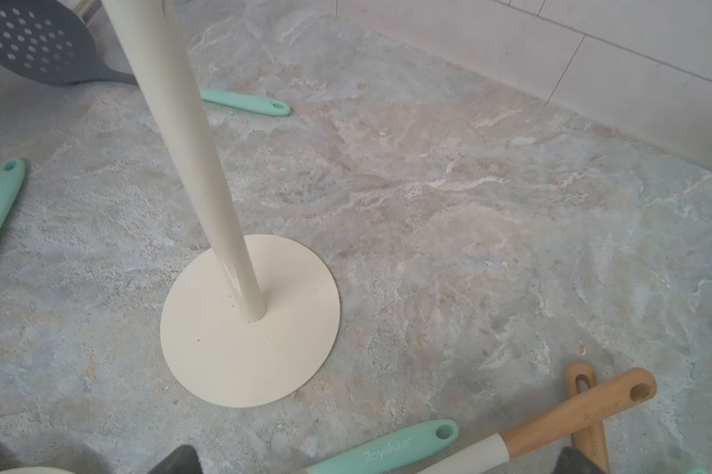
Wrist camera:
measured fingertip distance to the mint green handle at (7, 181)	0.43 m
